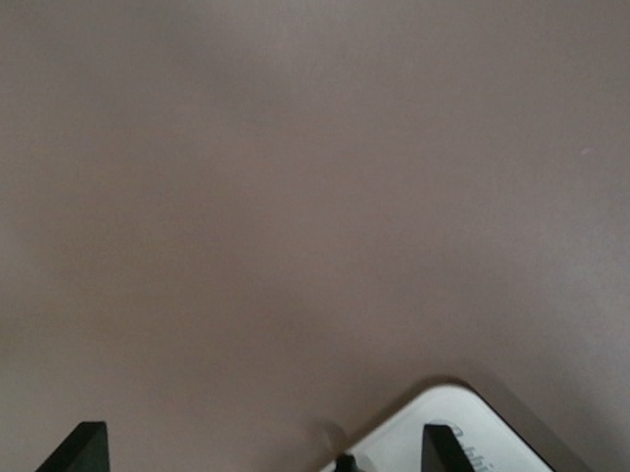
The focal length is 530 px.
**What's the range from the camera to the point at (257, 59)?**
16.9 in.

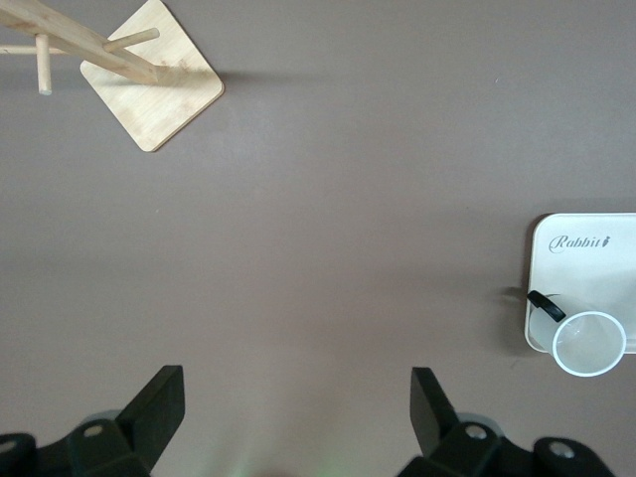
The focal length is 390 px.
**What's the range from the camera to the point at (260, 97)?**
22.4 in.

